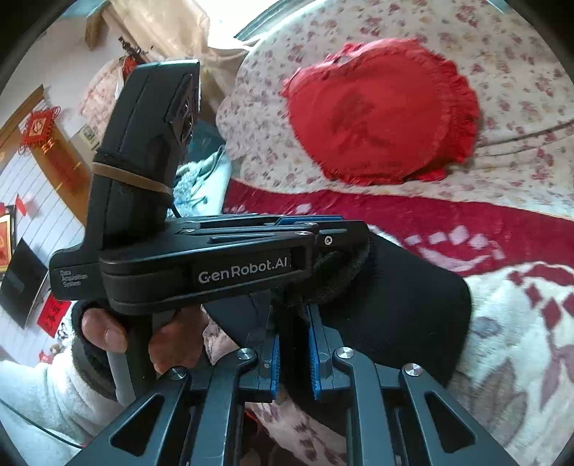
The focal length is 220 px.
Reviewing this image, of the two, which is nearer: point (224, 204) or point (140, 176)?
point (140, 176)

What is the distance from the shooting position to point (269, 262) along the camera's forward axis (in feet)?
0.265

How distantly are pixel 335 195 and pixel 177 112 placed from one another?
1.172ft

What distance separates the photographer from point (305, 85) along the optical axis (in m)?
0.375

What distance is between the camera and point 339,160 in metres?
0.439

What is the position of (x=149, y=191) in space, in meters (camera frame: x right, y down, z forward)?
(-0.054, -0.025, 0.072)

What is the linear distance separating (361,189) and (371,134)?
0.121 metres

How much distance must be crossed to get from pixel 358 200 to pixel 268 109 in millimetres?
549

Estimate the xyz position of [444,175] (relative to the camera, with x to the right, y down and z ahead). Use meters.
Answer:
(0.314, -0.160, 0.344)

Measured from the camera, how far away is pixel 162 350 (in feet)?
0.311

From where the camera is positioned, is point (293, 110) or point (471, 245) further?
point (293, 110)

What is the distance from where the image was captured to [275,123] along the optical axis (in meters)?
0.637

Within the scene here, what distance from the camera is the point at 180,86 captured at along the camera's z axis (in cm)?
6.1

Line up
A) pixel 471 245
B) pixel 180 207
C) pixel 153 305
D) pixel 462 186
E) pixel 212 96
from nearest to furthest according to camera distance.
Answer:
pixel 153 305 → pixel 471 245 → pixel 462 186 → pixel 180 207 → pixel 212 96

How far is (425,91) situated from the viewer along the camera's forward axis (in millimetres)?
240

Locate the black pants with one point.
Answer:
[405, 315]

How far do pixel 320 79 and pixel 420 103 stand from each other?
0.665 feet

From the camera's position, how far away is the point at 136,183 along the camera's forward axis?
0.216ft
